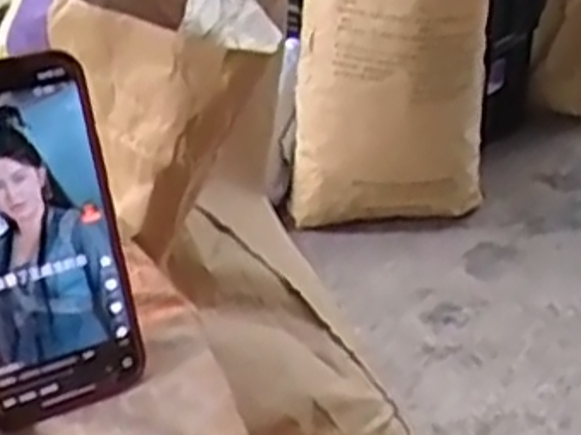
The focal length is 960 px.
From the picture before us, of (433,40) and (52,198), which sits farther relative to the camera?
(433,40)

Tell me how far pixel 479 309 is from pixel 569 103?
1.222 feet

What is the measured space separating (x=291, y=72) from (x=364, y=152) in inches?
6.95

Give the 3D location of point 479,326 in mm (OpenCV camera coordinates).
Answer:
(289, 168, 1462)

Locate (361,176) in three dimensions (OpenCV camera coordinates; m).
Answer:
(0.114, -0.066, 1.540)

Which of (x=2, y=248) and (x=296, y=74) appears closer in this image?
(x=2, y=248)

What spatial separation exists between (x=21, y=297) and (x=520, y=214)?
1.241m

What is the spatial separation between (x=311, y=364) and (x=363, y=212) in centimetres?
79.3

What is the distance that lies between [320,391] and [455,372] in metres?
0.661

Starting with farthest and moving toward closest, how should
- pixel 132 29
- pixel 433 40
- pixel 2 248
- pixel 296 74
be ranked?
pixel 296 74 → pixel 433 40 → pixel 132 29 → pixel 2 248

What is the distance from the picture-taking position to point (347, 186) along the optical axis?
1.566m

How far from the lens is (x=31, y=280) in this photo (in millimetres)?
428

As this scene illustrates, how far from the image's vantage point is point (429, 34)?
1314 mm

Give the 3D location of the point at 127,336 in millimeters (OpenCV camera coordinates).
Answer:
(-76, 56, 452)

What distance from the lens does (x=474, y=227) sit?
5.116ft

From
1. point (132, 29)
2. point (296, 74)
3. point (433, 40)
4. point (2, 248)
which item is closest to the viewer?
point (2, 248)

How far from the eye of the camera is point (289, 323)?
83.1cm

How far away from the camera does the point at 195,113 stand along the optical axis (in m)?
0.546

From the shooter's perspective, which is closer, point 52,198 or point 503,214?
point 52,198

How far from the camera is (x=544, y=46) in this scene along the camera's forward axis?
4.775ft

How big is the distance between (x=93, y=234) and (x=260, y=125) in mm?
469

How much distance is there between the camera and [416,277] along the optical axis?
5.077ft

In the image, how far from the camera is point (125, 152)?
568 millimetres
